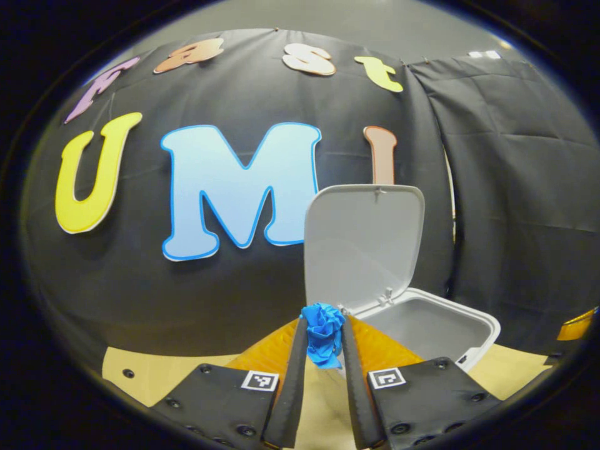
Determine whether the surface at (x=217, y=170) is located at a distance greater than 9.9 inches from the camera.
yes

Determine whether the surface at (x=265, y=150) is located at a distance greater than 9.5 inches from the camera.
yes

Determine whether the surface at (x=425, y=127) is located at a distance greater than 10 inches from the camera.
yes

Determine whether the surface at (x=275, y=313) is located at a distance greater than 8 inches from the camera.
yes

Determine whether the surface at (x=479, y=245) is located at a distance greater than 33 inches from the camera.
no

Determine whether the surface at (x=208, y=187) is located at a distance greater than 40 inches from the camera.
no

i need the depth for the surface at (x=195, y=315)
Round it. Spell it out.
sixteen inches

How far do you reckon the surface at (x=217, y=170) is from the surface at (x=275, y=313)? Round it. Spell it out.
seventeen inches

